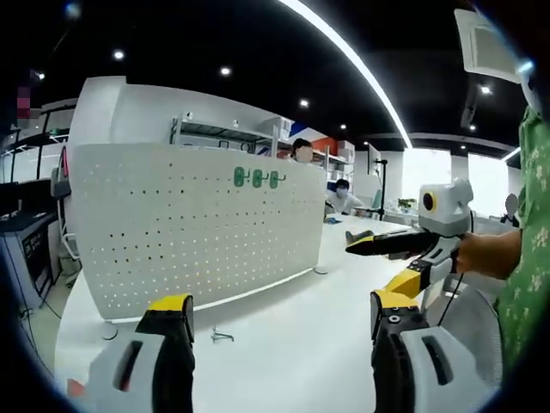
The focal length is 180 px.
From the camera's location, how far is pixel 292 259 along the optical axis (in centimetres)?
56.8

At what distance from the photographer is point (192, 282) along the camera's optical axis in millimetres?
353

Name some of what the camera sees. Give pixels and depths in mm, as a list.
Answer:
- white table (292, 343): 293 mm
- white perforated mounting plate (192, 224): 343 mm
- small green hook (223, 335): 295 mm

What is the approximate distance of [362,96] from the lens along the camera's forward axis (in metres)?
2.783

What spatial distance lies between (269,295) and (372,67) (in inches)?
122.65

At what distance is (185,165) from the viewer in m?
0.314

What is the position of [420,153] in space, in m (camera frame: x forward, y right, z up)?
(4.296, 4.511, 1.833)

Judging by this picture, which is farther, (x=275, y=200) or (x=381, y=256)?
(x=381, y=256)

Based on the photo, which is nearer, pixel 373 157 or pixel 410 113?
pixel 373 157

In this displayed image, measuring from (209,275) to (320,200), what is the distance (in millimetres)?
433

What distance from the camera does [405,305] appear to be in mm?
81

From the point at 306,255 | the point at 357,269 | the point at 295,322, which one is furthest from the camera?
the point at 357,269

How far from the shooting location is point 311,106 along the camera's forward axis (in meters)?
3.450

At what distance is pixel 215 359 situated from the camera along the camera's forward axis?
23.1 cm

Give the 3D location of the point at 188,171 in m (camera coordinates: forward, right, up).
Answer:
(0.321, -0.178, 0.077)

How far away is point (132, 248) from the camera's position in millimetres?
260

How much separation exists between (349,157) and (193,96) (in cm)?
412.8

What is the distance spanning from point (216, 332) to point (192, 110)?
297.3cm
